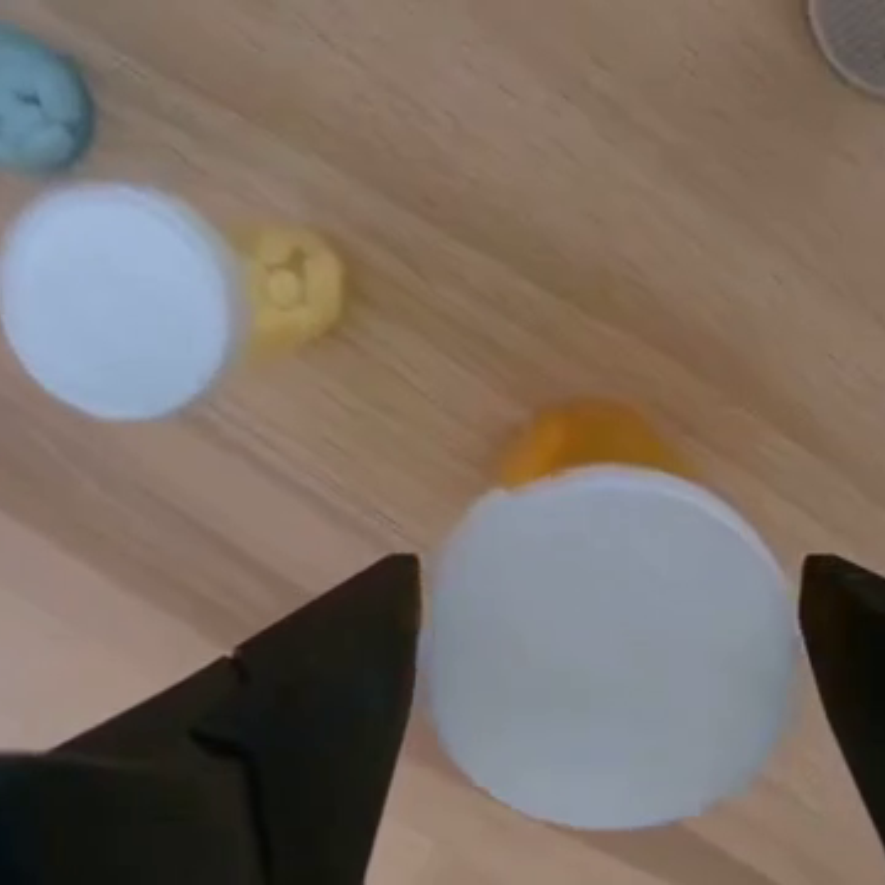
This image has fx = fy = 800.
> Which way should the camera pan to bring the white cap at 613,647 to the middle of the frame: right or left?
Right
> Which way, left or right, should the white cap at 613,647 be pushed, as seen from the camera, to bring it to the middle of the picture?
Left
